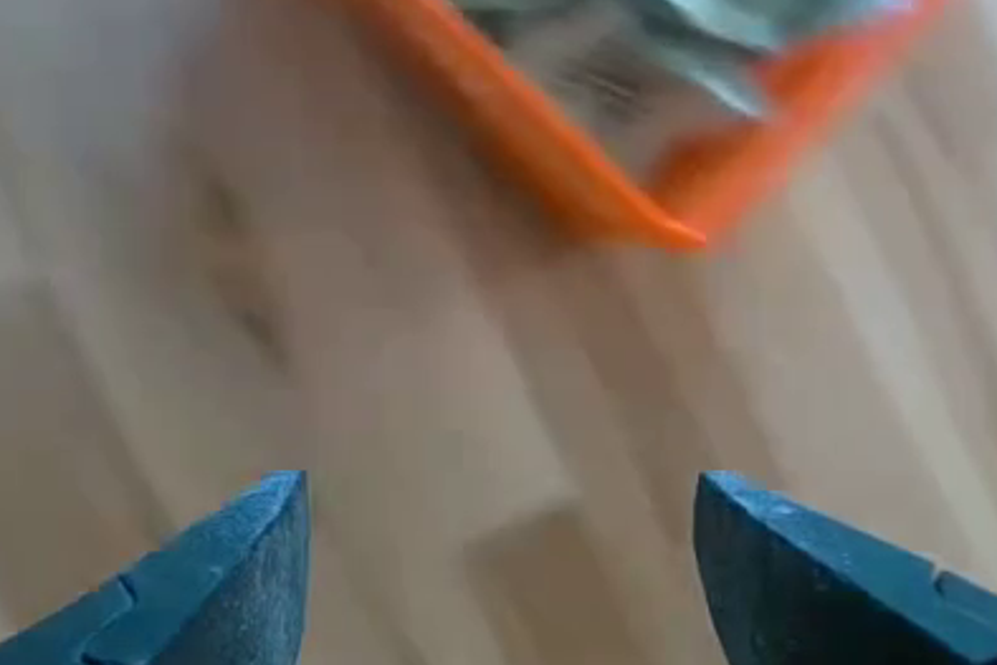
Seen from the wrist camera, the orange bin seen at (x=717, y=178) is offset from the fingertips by 2.4 inches right.
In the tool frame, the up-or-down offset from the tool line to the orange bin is 1.0 inches up.
